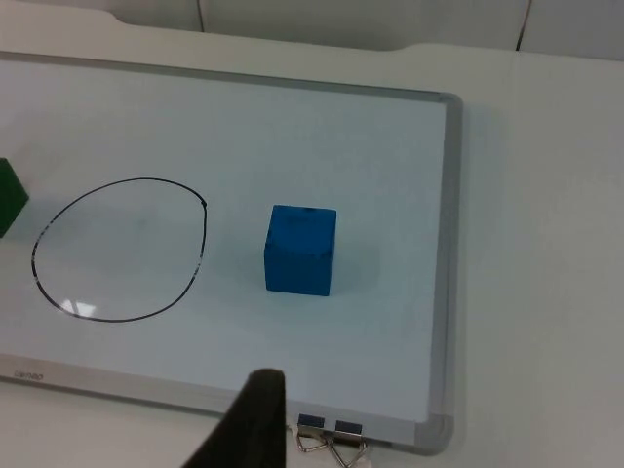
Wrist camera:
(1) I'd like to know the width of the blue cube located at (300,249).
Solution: 5.0 cm, roughly.
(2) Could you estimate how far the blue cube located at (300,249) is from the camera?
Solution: Depth: 43.4 cm.
